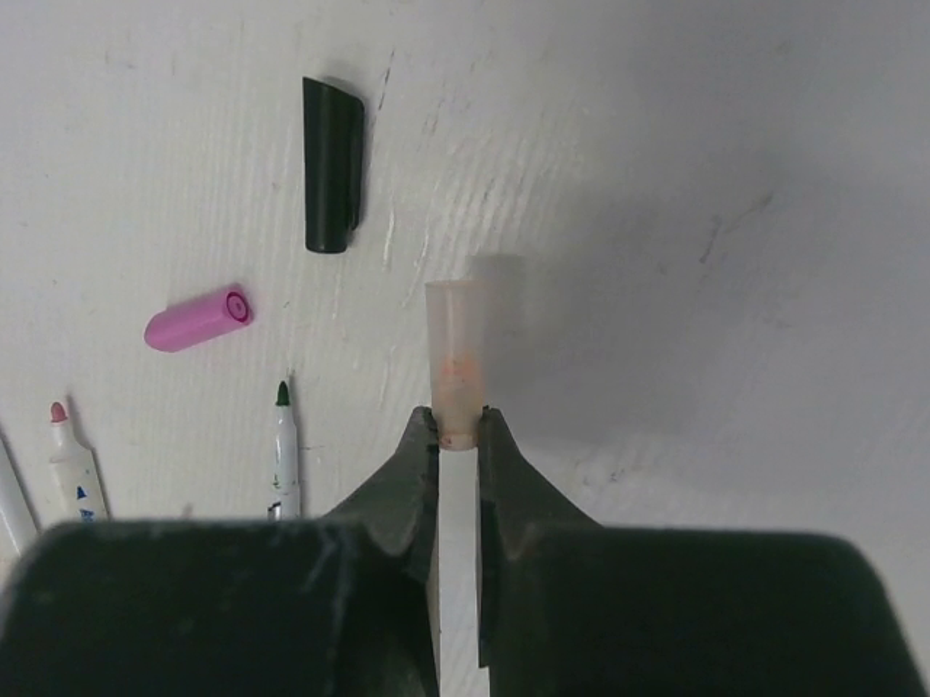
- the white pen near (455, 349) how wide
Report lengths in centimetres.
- 1.3 cm
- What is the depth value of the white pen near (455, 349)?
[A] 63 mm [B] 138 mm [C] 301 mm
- B
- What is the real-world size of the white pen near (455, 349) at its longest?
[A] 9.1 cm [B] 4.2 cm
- B
